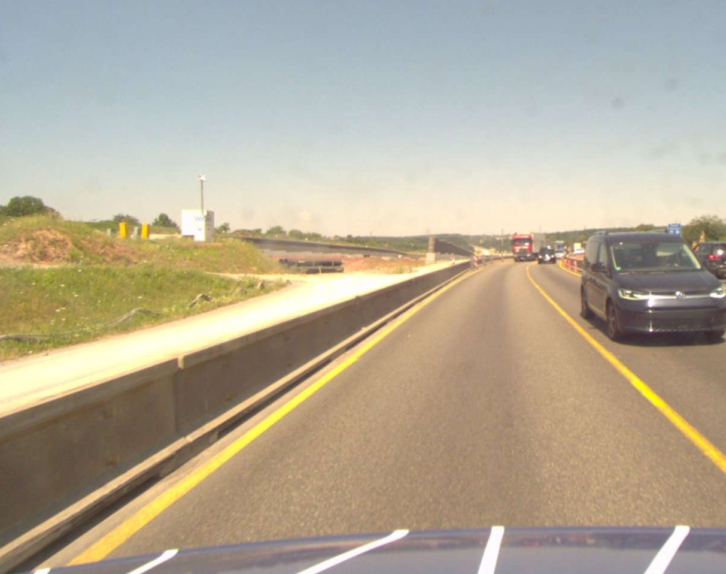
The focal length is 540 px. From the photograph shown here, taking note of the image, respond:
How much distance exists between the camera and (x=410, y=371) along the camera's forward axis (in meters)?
7.83

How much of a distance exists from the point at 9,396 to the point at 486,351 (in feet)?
21.1

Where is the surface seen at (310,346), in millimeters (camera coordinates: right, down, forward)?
(-567, 774, 7701)

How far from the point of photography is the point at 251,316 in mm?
16705

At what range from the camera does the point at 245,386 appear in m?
5.89

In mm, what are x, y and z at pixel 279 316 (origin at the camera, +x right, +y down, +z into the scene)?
(-2068, 784, 16379)

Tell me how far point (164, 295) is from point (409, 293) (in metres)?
13.2

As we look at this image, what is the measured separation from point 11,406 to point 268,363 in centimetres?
352

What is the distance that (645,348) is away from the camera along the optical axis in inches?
316

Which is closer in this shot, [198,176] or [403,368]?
[403,368]

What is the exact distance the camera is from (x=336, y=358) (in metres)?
8.45

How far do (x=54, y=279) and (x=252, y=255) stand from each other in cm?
3309

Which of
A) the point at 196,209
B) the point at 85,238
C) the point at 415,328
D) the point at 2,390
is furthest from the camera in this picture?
the point at 196,209

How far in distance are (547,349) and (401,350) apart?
8.22ft

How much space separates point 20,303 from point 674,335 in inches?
674

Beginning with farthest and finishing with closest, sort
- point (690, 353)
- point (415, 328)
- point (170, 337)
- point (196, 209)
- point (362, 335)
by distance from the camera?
point (196, 209) > point (170, 337) > point (415, 328) > point (362, 335) > point (690, 353)

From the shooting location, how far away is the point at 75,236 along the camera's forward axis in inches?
1350

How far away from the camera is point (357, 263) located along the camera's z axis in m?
69.0

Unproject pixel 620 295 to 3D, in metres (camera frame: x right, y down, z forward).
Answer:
(4.50, 0.17, 8.73)

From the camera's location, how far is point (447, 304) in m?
16.8

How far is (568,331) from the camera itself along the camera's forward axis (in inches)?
399

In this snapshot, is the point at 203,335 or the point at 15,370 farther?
the point at 203,335

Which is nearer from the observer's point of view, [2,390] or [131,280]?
[2,390]
